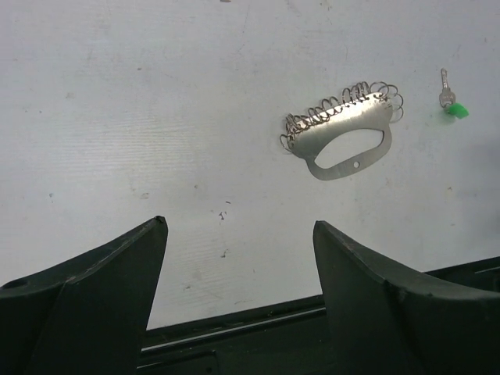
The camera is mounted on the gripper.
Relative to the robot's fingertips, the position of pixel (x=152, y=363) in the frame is lower.
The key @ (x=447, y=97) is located 41.1cm from the end effector's fingertips.
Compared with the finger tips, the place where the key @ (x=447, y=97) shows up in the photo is higher.
